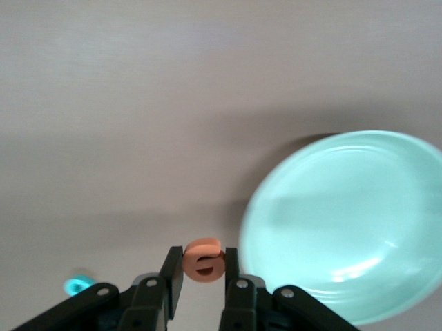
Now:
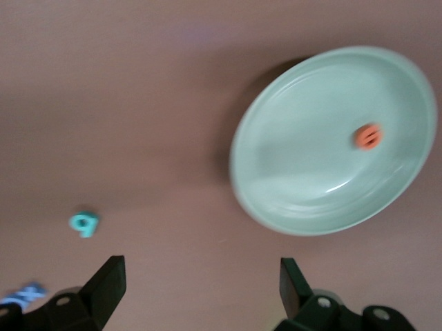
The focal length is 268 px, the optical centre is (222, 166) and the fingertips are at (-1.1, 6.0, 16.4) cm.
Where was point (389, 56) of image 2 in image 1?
[416, 140]
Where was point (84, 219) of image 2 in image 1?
[80, 285]
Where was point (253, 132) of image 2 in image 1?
[274, 192]
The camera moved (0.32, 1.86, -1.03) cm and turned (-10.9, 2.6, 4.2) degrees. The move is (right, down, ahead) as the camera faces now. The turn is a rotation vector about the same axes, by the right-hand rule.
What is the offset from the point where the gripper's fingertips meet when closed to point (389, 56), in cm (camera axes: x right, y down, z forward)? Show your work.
In image 1: (416, 140)
Lens distortion: small
With the camera's turn undone = (416, 140) rotated by (10.9, -2.6, -4.2) degrees = (401, 75)
Disparity in y = 75 - 56 = 19 px
Pixels from centre = 75 - 166 = -91 px
Depth = (focal length * move down - pixels from centre * move ahead) / disparity = (268 * 1.86 - (-91) * (-1.03)) / 19 = (498.48 - 93.73) / 19 = 404.75 / 19 = 21.3 cm
Right of the camera ≈ 13.5 cm
Down from the camera ≈ -8.8 cm
Offset = (right, down, depth) - fingertips = (13.5, -8.8, 21.3) - (-1.1, 6.0, 16.4) = (14.6, -14.8, 4.9) cm
Would closing now pinch that exact spot? no
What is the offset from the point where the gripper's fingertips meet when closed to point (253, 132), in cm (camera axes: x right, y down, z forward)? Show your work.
In image 1: (274, 192)
Lens distortion: small
With the camera's turn undone = (274, 192) rotated by (10.9, -2.6, -4.2) degrees = (261, 137)
Disparity in x = 261 - 253 = 8 px, too small to triangulate
Depth ≈ 26.2 cm
Right of the camera = (x - centre x) * depth / focal length = (253 - 222) * 26.2 / 268 = 3.0 cm
Down from the camera = (y - centre y) * depth / focal length = (132 - 166) * 26.2 / 268 = -3.3 cm
Offset = (right, down, depth) - fingertips = (3.0, -3.3, 26.2) - (-1.1, 6.0, 16.4) = (4.1, -9.3, 9.8) cm
Would closing now pinch that exact spot? no
